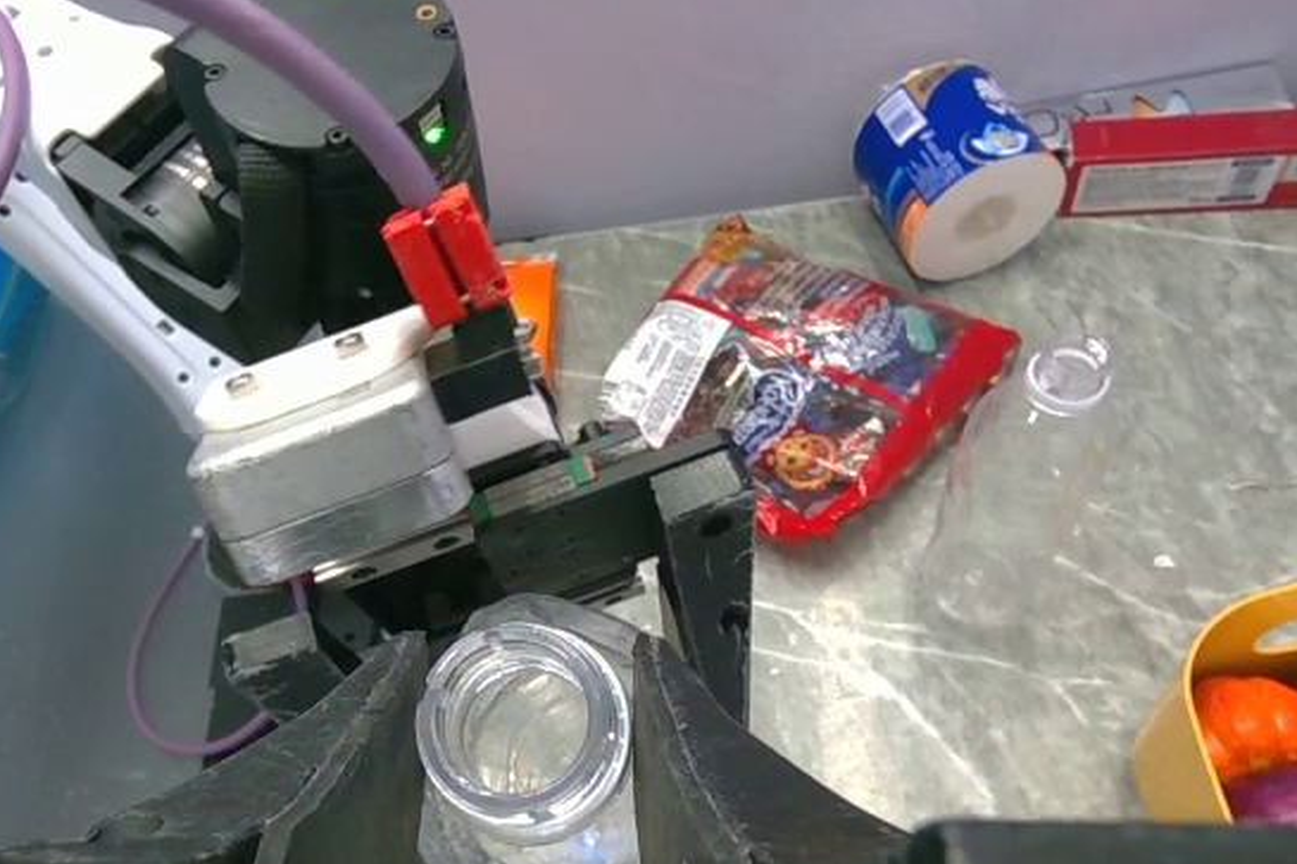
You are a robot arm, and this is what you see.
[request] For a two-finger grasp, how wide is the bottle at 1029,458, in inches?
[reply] 2.4 inches
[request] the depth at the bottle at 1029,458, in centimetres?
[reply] 40.9 centimetres
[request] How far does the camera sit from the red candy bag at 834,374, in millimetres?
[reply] 583 millimetres
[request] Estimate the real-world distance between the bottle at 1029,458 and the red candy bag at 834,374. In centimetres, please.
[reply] 19.0 centimetres
